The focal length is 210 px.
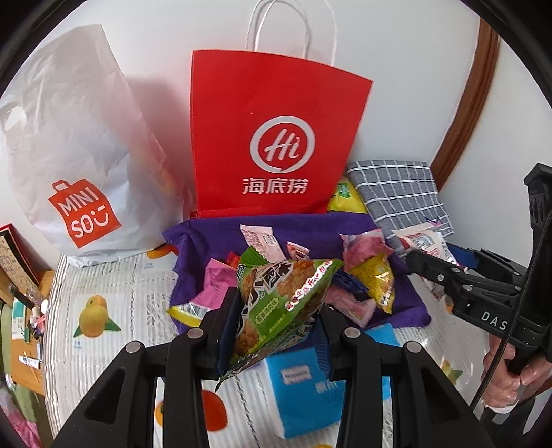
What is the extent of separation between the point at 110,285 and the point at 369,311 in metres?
0.364

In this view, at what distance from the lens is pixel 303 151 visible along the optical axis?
0.261 metres

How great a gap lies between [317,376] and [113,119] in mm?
312

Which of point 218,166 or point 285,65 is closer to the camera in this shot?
point 285,65

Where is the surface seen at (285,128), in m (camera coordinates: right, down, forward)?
(0.016, -0.133, 0.230)

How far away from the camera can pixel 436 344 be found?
0.796 ft

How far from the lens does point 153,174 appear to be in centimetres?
22.3

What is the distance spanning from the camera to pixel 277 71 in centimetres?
17.3

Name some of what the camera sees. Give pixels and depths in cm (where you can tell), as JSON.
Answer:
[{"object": "fruit-print tablecloth", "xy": [103, 310], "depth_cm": 21.1}, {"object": "blue tissue pack", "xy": [310, 382], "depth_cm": 15.7}, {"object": "purple cloth", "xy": [310, 228], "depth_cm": 35.5}, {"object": "green snack packet", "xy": [279, 303], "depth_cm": 8.0}, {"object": "white Miniso plastic bag", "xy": [76, 144]}]

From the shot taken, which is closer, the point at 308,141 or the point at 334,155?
the point at 308,141

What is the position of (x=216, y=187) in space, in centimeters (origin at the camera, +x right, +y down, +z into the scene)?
(-7.5, -6.9, 27.5)

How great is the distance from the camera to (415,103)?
338 mm

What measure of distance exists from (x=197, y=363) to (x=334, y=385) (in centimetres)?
15.3

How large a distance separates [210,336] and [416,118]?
0.590m

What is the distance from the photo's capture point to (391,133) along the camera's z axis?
0.395 m

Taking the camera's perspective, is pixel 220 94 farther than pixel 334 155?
No

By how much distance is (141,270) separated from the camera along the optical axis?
0.872 ft

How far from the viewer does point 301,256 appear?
1.025ft
